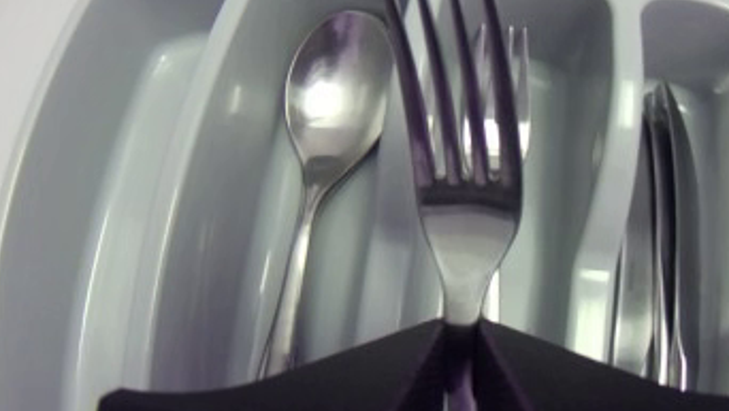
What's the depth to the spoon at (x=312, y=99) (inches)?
6.9 inches.
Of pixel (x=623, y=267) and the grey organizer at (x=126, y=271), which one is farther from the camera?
The grey organizer at (x=126, y=271).
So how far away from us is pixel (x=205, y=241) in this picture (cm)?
15.3 centimetres.
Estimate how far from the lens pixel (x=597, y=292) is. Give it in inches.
5.4 inches.
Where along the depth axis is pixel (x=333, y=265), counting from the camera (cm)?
17.7 centimetres.
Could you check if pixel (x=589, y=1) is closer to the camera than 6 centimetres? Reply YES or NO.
NO.
